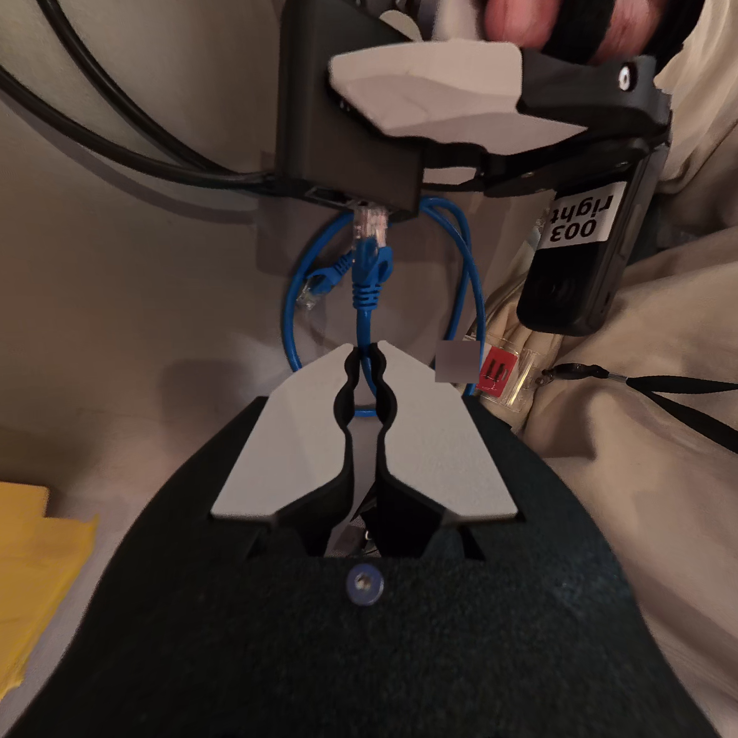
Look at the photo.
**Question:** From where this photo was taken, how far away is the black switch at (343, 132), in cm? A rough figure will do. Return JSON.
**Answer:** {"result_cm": 10}

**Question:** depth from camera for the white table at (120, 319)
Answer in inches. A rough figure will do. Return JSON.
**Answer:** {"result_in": 6}

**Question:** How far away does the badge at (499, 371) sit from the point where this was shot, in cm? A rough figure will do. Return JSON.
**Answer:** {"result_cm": 33}

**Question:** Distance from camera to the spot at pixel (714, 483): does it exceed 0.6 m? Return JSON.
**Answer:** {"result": false}

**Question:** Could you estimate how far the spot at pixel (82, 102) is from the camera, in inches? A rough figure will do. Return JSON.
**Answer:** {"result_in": 5}

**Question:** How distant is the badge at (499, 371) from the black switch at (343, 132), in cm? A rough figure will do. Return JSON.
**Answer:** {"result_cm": 29}

